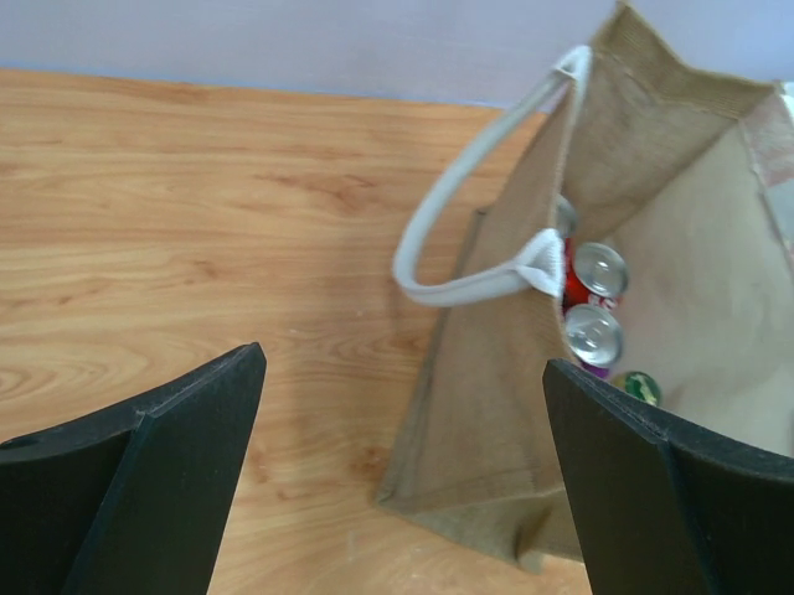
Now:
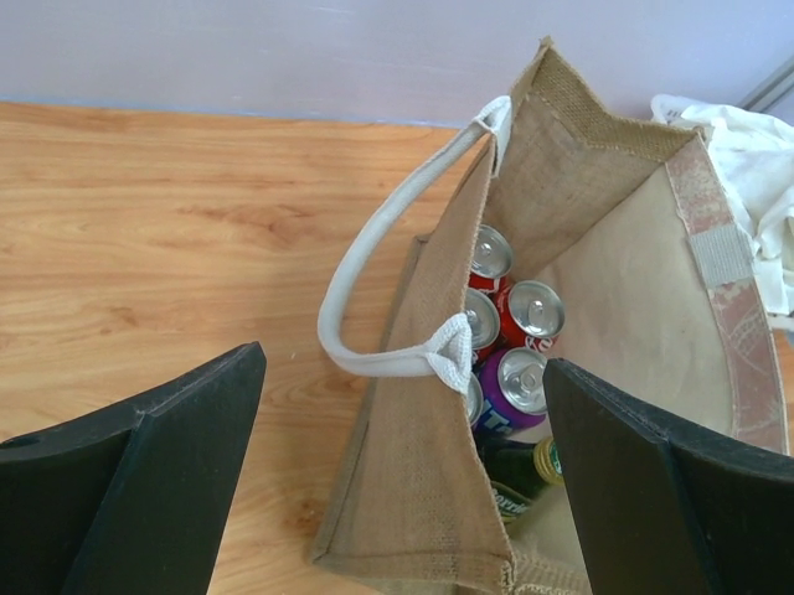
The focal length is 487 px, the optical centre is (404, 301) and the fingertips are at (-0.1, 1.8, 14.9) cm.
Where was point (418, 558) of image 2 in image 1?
[494, 479]
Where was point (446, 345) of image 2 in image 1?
[535, 257]
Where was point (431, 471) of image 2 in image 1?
[506, 401]
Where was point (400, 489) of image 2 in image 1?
[473, 422]
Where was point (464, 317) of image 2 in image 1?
[554, 232]
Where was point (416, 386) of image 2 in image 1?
[493, 317]
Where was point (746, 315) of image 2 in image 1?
out of view
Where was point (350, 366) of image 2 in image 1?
[427, 298]
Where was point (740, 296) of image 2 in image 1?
out of view
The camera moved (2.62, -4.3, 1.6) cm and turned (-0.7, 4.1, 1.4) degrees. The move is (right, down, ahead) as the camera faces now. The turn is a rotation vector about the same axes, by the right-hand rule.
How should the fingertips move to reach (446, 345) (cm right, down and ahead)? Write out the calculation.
Same point in image 1: (535, 257)
Lens distortion: small
Without the rotation = (535, 257) rotated by (0.7, -4.1, -1.4) degrees = (497, 249)
Shift in y = 249 - 345 = -96 px
Pixels from centre = 249 - 301 = -52 px
Depth = (focal length × move down - pixels from centre × move ahead) / shift = (487 × (-4.3) - (-52) × 1.6) / (-96) = (-2094.1 - (-83.2)) / (-96) = -2010.9 / (-96) = 20.9 cm
Right of the camera = (x - centre x) × depth / focal length = (446 - 404) × 20.9 / 487 = 1.8 cm
Down from the camera = (y - centre y) × depth / focal length = (345 - 301) × 20.9 / 487 = 1.9 cm
Offset = (right, down, depth) - fingertips = (1.8, 1.9, 20.9) - (-0.1, 1.8, 14.9) = (1.9, 0.1, 6.0) cm
Would the fingertips close on that exact spot? no
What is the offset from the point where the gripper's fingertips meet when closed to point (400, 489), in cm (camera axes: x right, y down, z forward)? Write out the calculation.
Same point in image 1: (473, 422)
Lens distortion: small
Without the rotation = (473, 422) rotated by (0.7, -4.1, -1.4) degrees = (440, 414)
Shift in y = 414 - 489 = -75 px
Pixels from centre = 414 - 301 = 113 px
Depth = (focal length × move down - pixels from centre × move ahead) / shift = (487 × (-4.3) - 113 × 1.6) / (-75) = (-2094.1 - 180.8) / (-75) = -2274.9 / (-75) = 30.3 cm
Right of the camera = (x - centre x) × depth / focal length = (400 - 404) × 30.3 / 487 = -0.2 cm
Down from the camera = (y - centre y) × depth / focal length = (489 - 301) × 30.3 / 487 = 11.7 cm
Offset = (right, down, depth) - fingertips = (-0.2, 11.7, 30.3) - (-0.1, 1.8, 14.9) = (-0.1, 9.9, 15.4) cm
Would the fingertips close on that exact spot? no
